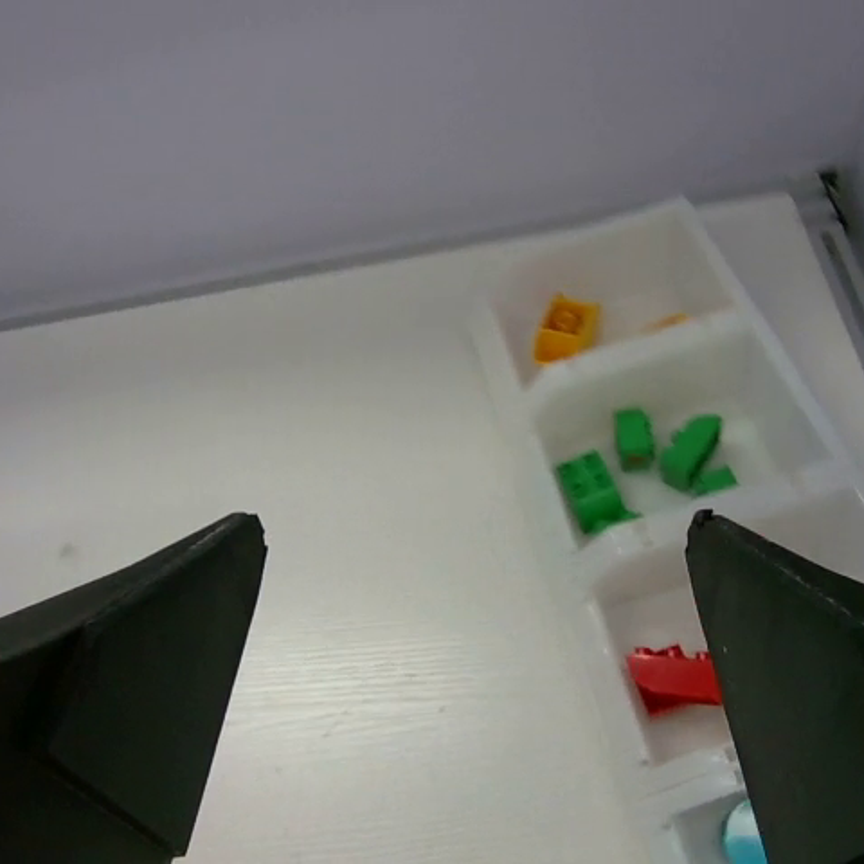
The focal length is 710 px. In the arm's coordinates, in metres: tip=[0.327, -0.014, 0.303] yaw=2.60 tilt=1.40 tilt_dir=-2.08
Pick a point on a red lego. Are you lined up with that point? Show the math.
Red lego: pixel (670, 679)
Going straight down, the gripper lands at: (582, 736)
Offset right in the picture ~ 0.052 m
Offset up in the picture ~ 0.022 m
Picture right, in the arm's axes = (cos(yaw), sin(yaw)) = (cos(2.60), sin(2.60)) = (-0.857, 0.516)
Picture up, in the arm's axes = (-sin(yaw), cos(yaw)) = (-0.516, -0.857)
Move = offset right * picture right + offset up * picture up = 0.052 * (-0.857, 0.516) + 0.022 * (-0.516, -0.857) = (-0.056, 0.008) m
New position = tip + move = (0.327, -0.014) + (-0.056, 0.008) = (0.271, -0.006) m
Distance to move = sqrt((-0.056)**2 + 0.008**2) = 0.057 m
Lined up (within 0.02 m)? 0.057 >= 0.02, so no
